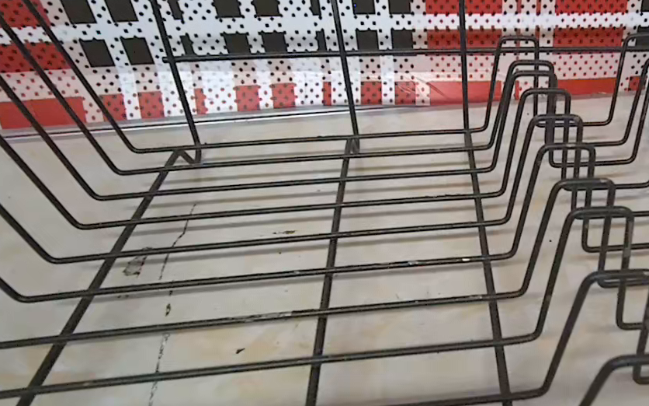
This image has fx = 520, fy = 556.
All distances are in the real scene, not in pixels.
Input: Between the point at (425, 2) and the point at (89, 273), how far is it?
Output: Roughly 308 mm in a straight line.
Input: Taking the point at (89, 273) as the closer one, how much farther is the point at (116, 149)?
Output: Around 113 mm, I think.
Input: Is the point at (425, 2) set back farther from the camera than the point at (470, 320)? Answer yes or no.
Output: yes
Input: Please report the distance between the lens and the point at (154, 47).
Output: That's 511 mm.
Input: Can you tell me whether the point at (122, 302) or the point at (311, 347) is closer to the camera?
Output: That's the point at (311, 347).
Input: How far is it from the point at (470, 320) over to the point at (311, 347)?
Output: ~76 mm
